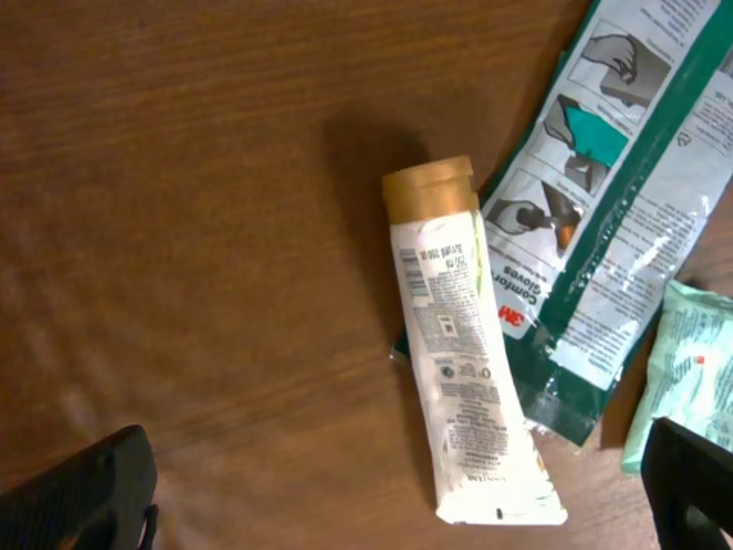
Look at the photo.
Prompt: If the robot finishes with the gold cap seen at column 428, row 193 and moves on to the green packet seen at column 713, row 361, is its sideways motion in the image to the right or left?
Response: right

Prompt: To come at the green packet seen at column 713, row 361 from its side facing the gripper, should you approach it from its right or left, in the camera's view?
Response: left

